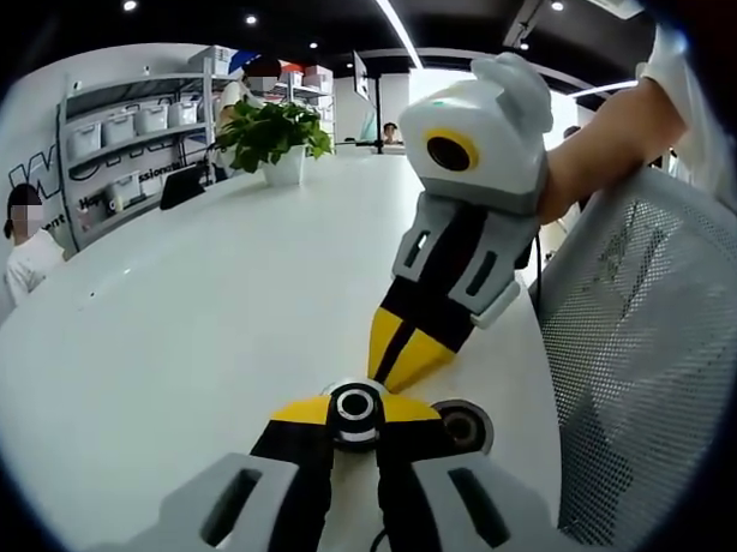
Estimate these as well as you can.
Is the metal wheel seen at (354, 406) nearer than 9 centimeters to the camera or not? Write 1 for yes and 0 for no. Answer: 0
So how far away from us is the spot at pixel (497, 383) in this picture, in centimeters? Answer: 14.9 centimeters
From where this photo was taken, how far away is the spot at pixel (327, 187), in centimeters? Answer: 67.4 centimeters
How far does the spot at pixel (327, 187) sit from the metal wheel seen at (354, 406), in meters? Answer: 0.645 meters
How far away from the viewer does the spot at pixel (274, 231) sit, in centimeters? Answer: 39.7 centimeters
